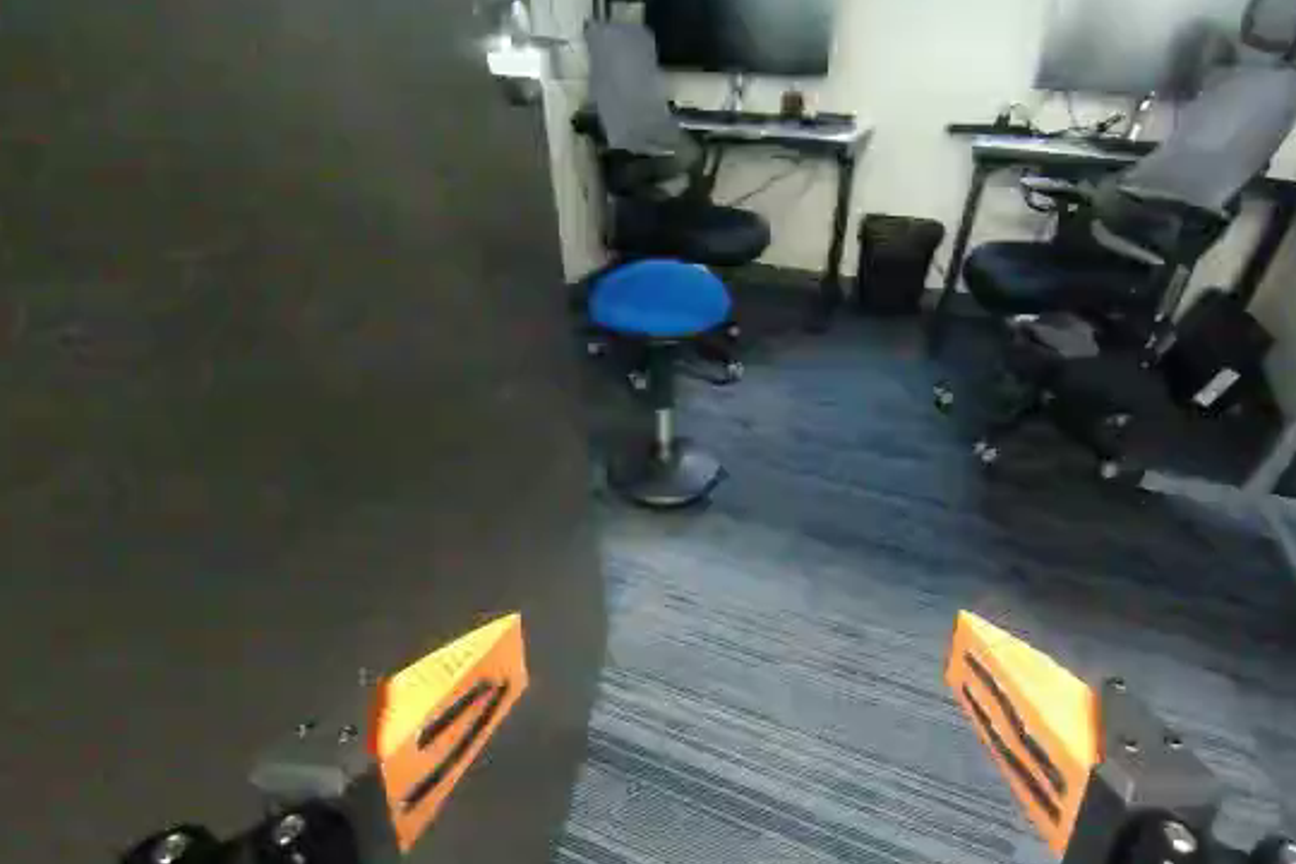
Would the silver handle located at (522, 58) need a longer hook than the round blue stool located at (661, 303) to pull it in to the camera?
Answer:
No.
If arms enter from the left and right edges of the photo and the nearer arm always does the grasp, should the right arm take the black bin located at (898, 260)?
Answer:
Yes.
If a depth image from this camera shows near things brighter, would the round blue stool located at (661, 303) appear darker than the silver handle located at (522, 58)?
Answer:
Yes.
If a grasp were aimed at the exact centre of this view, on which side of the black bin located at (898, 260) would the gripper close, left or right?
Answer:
Left.
